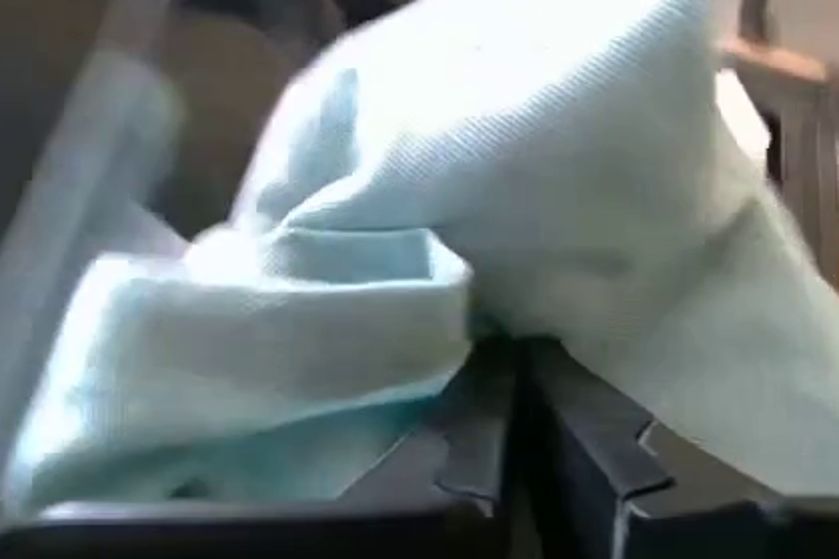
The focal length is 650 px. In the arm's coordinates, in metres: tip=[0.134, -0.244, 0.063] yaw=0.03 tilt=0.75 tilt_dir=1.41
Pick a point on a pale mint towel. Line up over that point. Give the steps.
Pale mint towel: pixel (469, 301)
Spot straight below the gripper: (454, 418)
Error right in the image ≈ -0.012 m, after correcting for the viewing angle (in raw pixels, the point is right of the landing spot)
Error up in the image ≈ 0.006 m
Image right, in the arm's axes = (cos(yaw), sin(yaw)) = (cos(0.03), sin(0.03)) = (1.000, 0.030)
Image up, in the arm's axes = (-sin(yaw), cos(yaw)) = (-0.030, 1.000)
Move = error right × image right + error up × image up = -0.012 × (1.000, 0.030) + 0.006 × (-0.030, 1.000) = (-0.012, 0.006) m
New position = tip + move = (0.134, -0.244) + (-0.012, 0.006) = (0.122, -0.238) m
Length of the move = √((-0.012)² + 0.006²) = 0.013 m
Lined up already (within 0.02 m)? 0.013 < 0.02, so yes
